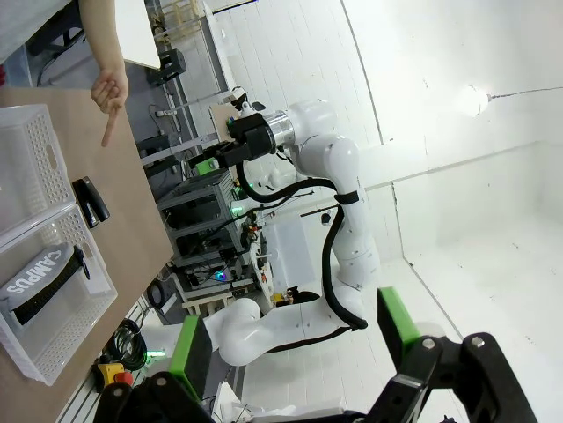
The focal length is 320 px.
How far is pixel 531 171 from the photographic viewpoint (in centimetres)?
416.0

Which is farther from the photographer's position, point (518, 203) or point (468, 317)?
point (518, 203)

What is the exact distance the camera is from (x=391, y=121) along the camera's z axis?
13.342 ft

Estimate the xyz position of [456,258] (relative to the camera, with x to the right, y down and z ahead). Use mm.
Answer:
(2574, 626, 4246)

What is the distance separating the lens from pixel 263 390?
3.17m

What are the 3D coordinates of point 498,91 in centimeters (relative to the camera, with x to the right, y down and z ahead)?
(324.9, -188.4, 378.1)

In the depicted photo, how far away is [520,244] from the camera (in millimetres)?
3801

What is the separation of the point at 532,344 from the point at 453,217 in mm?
2564

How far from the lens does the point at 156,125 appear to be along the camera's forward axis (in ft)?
10.05

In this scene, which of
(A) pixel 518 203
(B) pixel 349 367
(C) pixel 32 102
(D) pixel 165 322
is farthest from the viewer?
(A) pixel 518 203

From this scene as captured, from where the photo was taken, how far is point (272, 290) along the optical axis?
278.9 centimetres

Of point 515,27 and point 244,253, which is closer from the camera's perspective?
point 244,253

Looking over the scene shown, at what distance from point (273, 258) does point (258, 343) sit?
195.3 centimetres

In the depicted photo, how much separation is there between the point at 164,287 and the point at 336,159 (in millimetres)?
2307

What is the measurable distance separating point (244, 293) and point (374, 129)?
275.3 cm

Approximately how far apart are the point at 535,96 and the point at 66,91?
5.76 m

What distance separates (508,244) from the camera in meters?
3.93

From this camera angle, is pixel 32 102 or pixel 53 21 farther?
pixel 53 21

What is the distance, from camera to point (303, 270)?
9.145ft

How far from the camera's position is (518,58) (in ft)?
11.61

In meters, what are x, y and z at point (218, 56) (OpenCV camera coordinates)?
(-0.621, -1.542, 2.792)

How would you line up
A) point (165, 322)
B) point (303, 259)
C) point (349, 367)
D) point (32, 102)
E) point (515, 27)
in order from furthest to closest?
point (515, 27), point (349, 367), point (303, 259), point (165, 322), point (32, 102)

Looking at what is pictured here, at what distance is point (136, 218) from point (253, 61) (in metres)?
3.59
